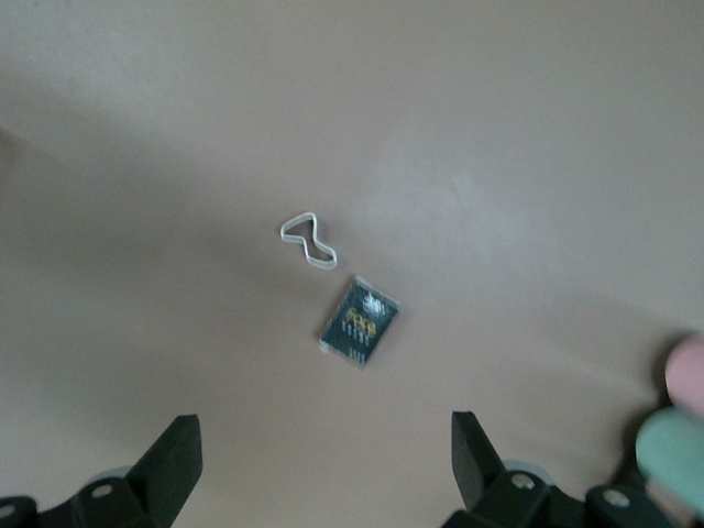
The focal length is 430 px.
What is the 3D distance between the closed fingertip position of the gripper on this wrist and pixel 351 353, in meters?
0.26

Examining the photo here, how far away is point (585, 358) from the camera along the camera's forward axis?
1.446 ft

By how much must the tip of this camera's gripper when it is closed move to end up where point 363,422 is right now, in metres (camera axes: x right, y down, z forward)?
(0.020, 0.108, 0.290)

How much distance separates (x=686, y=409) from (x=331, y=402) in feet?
1.17

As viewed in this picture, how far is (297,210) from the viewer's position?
1.401 feet

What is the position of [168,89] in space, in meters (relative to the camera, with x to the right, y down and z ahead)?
(-0.182, -0.172, 0.413)

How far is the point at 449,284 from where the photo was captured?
0.43m

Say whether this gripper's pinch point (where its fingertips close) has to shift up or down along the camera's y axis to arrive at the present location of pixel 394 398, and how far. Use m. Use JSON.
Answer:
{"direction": "down", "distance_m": 0.081}

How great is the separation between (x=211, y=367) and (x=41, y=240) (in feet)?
0.71

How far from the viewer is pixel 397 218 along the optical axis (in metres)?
0.43

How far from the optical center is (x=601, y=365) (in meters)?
0.44

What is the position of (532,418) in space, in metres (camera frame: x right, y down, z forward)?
(0.190, 0.163, 0.450)

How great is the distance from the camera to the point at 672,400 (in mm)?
429

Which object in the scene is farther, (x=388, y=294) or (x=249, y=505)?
(x=249, y=505)

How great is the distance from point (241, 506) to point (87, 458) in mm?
176

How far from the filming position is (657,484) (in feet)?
1.46

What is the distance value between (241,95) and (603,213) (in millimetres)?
377

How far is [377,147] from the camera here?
41.8 centimetres

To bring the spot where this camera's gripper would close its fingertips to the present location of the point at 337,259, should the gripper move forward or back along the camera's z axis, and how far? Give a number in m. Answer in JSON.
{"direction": "forward", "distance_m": 0.268}

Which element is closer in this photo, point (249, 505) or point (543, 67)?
point (543, 67)

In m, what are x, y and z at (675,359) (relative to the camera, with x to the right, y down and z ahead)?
(0.318, 0.092, 0.417)

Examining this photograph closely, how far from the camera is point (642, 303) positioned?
1.420 feet

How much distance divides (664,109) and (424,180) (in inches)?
9.54

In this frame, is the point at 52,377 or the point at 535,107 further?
the point at 52,377

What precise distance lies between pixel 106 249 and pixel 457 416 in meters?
0.42
